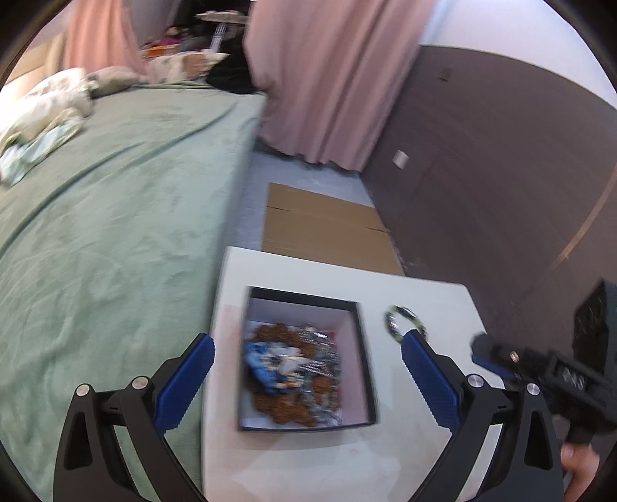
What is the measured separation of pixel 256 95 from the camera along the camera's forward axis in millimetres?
1013

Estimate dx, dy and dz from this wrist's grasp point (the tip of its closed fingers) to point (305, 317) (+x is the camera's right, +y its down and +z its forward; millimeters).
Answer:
(-3, 18, 100)

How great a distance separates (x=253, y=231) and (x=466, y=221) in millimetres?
890

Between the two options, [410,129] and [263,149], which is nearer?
[410,129]

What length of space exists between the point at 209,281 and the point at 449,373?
0.867ft

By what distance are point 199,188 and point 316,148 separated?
130.0cm

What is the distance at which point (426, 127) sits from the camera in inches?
39.52

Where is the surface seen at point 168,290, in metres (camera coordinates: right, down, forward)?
(-0.155, 0.030, 0.228)

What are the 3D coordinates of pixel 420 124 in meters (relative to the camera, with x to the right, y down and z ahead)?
(0.628, -0.778, 1.048)

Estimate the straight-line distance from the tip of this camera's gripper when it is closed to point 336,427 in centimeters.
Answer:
8.5

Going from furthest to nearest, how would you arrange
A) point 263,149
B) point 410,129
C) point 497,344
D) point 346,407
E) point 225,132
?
1. point 263,149
2. point 410,129
3. point 225,132
4. point 346,407
5. point 497,344

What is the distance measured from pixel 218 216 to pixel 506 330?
849 mm

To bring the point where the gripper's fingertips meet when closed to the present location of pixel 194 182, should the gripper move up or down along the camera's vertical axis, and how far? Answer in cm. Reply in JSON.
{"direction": "up", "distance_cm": 18.2}

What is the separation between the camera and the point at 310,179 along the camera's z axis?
1.470 meters

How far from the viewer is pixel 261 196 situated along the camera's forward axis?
118.8 centimetres

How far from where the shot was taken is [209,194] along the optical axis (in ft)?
1.209

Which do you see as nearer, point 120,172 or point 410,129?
point 120,172

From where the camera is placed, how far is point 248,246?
0.929m

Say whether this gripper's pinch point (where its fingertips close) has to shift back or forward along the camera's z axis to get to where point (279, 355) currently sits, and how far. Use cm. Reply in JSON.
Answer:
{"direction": "forward", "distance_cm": 6.9}

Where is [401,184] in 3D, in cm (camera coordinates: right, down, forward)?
(52.7, -45.0, 121.7)

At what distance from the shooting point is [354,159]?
1.579 meters

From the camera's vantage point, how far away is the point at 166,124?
0.517 m

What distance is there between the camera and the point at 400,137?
48.80 inches

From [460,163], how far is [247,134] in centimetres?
85.6

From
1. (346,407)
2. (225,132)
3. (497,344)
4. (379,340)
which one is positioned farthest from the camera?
(225,132)

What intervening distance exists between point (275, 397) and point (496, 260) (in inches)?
32.17
